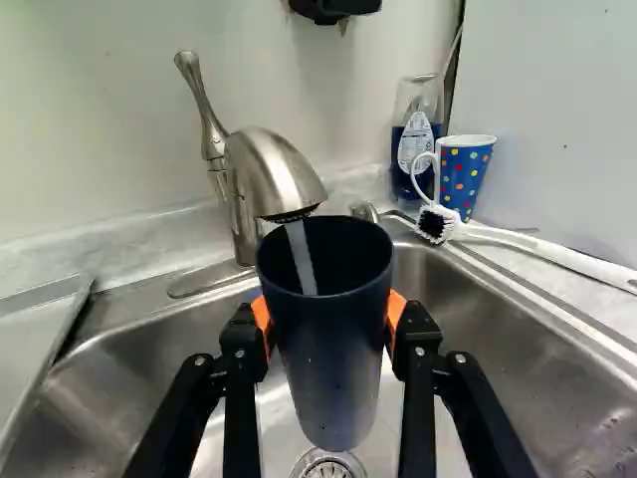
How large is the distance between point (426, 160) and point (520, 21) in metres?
0.215

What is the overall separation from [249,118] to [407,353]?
41.0 centimetres

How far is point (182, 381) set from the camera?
4.30 inches

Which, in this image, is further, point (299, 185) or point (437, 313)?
point (437, 313)

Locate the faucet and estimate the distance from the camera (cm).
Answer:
[274, 179], 14.1 cm

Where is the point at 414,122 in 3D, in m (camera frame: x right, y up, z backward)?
(0.153, 0.221, -0.421)

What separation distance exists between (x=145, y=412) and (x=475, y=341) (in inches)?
19.64

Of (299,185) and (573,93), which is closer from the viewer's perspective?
(299,185)

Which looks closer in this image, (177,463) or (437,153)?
(177,463)

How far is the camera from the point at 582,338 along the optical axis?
236 millimetres

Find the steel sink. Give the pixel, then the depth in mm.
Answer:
[498,369], 329 mm

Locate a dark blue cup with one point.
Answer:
(333,349)

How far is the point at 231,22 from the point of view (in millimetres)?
324

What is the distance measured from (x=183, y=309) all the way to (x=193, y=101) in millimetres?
302

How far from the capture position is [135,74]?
1.019 ft

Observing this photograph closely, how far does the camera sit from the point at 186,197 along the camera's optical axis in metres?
0.404

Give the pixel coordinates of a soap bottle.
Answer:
[417, 134]

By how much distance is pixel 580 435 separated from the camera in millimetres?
239

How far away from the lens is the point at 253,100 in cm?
37.7

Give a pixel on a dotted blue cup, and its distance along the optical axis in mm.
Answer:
[467, 174], 384 mm

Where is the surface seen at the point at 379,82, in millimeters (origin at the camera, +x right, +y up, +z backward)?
(96, 308, -440)

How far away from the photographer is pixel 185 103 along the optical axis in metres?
0.345

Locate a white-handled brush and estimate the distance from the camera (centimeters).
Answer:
(557, 252), 32.0 centimeters
